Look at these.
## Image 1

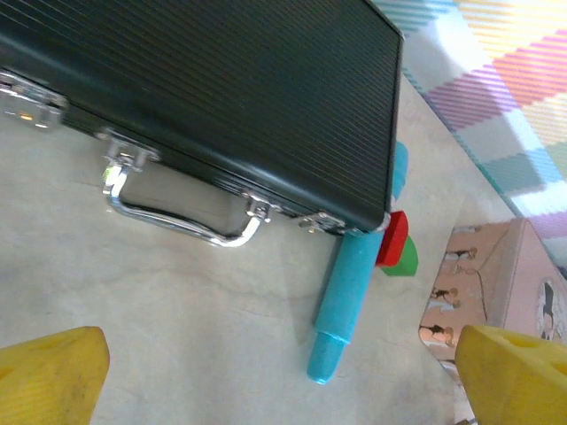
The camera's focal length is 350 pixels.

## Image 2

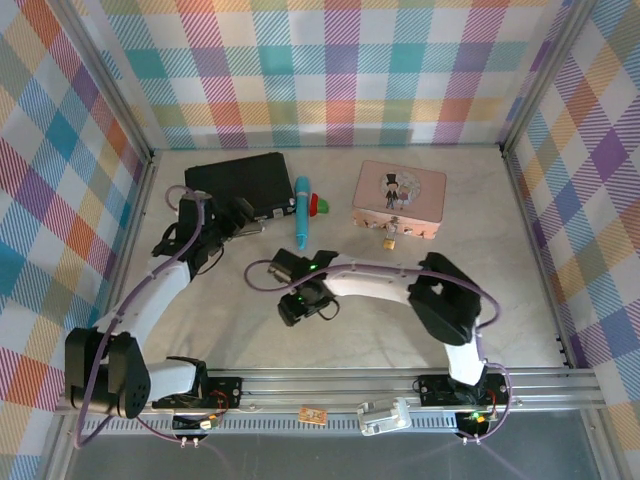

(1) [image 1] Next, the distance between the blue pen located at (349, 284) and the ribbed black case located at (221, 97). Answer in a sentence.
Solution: The distance separating the blue pen located at (349, 284) and the ribbed black case located at (221, 97) is roughly 7.2 inches.
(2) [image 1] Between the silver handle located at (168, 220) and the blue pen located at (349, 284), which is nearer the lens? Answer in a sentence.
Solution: Measured from the camera, the closer of the blue pen located at (349, 284) and the silver handle located at (168, 220) is the silver handle.
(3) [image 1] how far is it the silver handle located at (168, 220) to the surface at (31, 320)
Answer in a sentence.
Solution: The Euclidean distance from the silver handle located at (168, 220) to the surface at (31, 320) measures 3.6 inches.
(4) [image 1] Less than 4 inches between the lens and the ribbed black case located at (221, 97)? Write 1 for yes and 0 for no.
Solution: 0
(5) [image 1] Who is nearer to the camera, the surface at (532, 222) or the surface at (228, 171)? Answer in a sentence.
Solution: Between the surface at (532, 222) and the surface at (228, 171), the one more in the foreground is the surface at (228, 171).
